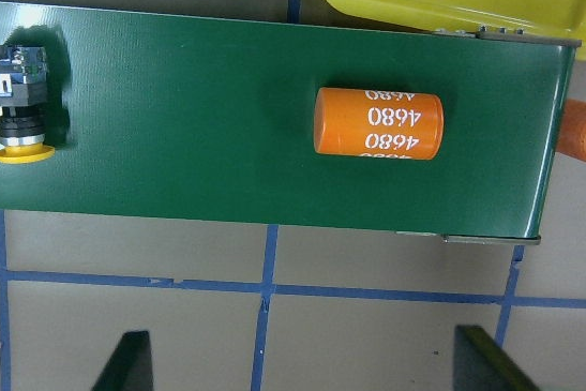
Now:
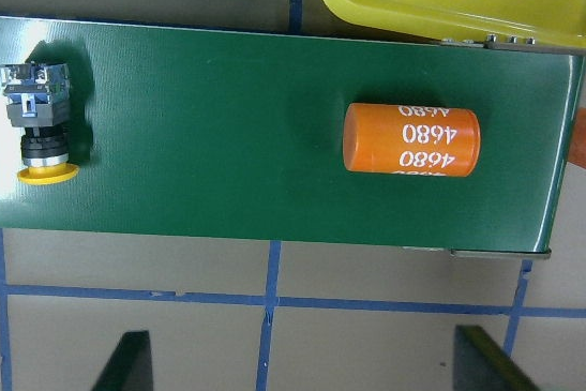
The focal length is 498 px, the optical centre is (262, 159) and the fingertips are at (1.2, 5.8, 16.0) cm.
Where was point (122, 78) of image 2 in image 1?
[98, 62]
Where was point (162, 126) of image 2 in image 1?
[138, 110]
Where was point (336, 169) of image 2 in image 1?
[308, 152]
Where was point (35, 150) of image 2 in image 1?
[12, 129]
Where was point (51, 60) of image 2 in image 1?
[28, 43]
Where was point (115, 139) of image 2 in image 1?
[91, 123]
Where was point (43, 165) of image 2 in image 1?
[19, 144]
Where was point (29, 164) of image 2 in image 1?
[5, 143]
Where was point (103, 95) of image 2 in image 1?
[79, 79]
